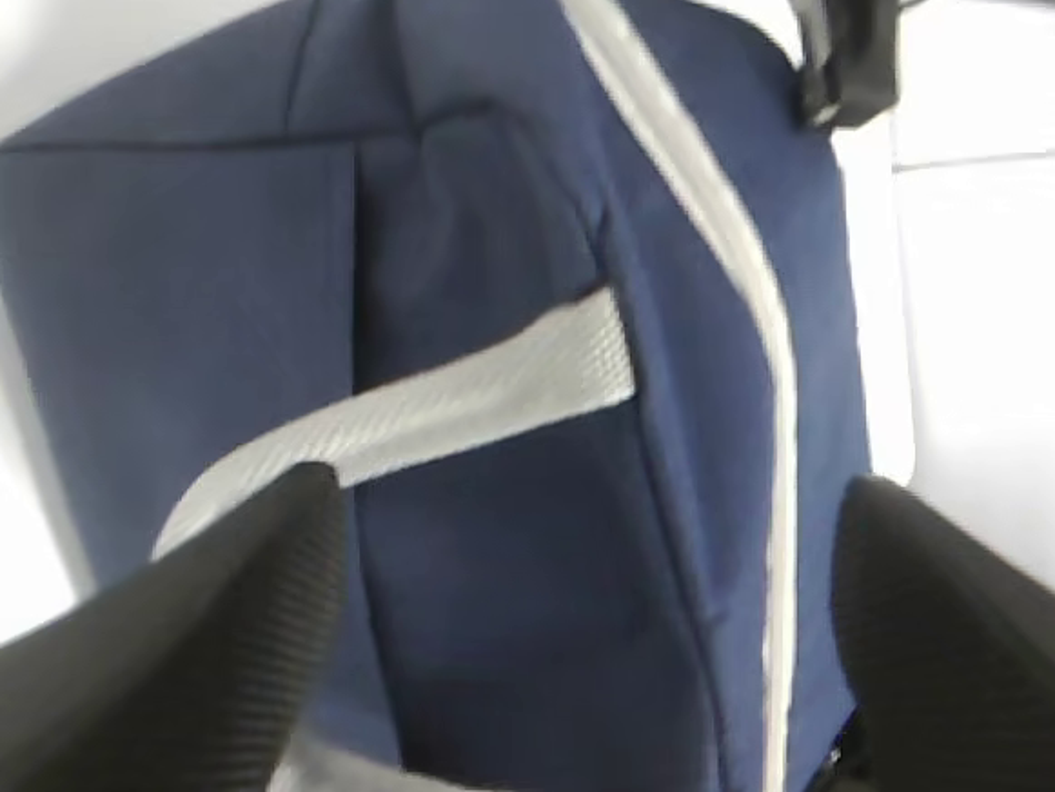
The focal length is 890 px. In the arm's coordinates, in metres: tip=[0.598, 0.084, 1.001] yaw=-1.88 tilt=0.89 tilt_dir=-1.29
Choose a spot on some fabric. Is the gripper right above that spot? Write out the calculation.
Fabric: at (340, 193)
Going straight down, the gripper lands at: (87, 479)
Offset right in the image ≈ 0.014 m
Offset up in the image ≈ 0.071 m
Image right, in the arm's axes = (cos(yaw), sin(yaw)) = (cos(-1.88), sin(-1.88)) = (-0.304, -0.953)
Image up, in the arm's axes = (-sin(yaw), cos(yaw)) = (0.953, -0.304)
Move = offset right × image right + offset up × image up = 0.014 × (-0.304, -0.953) + 0.071 × (0.953, -0.304) = (0.063, -0.035) m
New position = tip + move = (0.598, 0.084) + (0.063, -0.035) = (0.661, 0.049) m
Distance to move = √(0.063² + (-0.035)²) = 0.072 m
Lined up (within 0.02 m)? 0.072 ≥ 0.02, so no
